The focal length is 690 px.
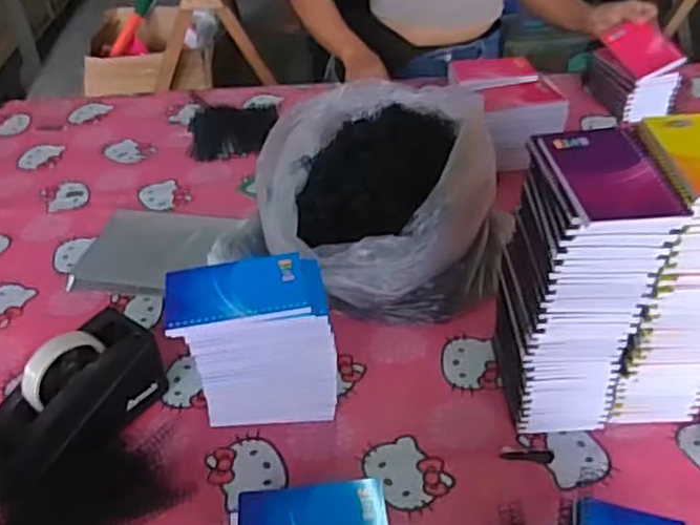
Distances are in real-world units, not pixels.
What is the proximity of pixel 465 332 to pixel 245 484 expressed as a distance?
31.7cm

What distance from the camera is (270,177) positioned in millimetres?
914

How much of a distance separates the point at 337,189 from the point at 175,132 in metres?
0.51

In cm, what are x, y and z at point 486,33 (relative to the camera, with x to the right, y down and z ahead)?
(27.7, -46.6, 140.8)

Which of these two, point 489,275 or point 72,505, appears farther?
point 489,275

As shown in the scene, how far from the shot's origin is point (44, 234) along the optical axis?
40.42 inches

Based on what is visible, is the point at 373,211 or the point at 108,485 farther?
the point at 373,211

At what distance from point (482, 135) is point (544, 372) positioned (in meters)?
0.36

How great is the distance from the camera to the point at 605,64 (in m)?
1.25

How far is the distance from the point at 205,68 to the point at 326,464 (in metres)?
2.15

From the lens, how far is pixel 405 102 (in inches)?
38.76

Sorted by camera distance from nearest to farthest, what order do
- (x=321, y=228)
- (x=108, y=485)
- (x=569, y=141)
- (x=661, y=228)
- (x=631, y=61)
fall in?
1. (x=661, y=228)
2. (x=569, y=141)
3. (x=108, y=485)
4. (x=321, y=228)
5. (x=631, y=61)

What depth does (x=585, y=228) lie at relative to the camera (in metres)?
0.53

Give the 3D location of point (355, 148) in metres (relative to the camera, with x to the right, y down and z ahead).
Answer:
(0.007, -0.146, 0.889)

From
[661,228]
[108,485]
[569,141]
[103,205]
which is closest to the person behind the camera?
[661,228]

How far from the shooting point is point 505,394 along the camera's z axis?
0.76m

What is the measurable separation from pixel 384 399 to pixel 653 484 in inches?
10.98

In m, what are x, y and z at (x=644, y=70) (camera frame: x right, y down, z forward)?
(0.515, -0.334, 1.210)

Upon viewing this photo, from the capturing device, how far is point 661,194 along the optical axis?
0.54m

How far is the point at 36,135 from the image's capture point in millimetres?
1266

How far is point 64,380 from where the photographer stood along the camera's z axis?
683mm
